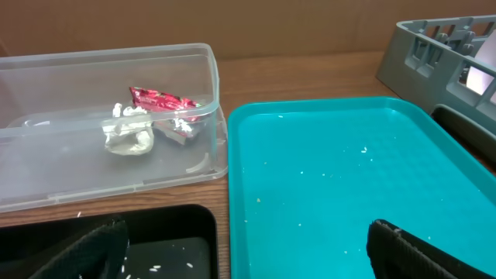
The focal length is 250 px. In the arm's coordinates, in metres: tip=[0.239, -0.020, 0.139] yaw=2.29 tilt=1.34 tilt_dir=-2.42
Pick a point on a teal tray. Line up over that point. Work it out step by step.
Teal tray: pixel (328, 185)
Going straight down, the gripper lands: below the image
Offset right in the image ≈ 0.094 m
Offset up in the image ≈ 0.142 m
Image right, in the arm's axes = (cos(yaw), sin(yaw)) = (cos(2.29), sin(2.29)) = (-0.659, 0.752)
Image up, in the arm's axes = (-sin(yaw), cos(yaw)) = (-0.752, -0.659)
Move = offset right × image right + offset up × image up = 0.094 × (-0.659, 0.752) + 0.142 × (-0.752, -0.659) = (-0.169, -0.023) m
Goal = tip + move = (0.239, -0.020) + (-0.169, -0.023) = (0.070, -0.043) m
Distance to move = √((-0.169)² + (-0.023)²) = 0.171 m
Lined up before the move (within 0.02 m)? 0.171 ≥ 0.02, so no
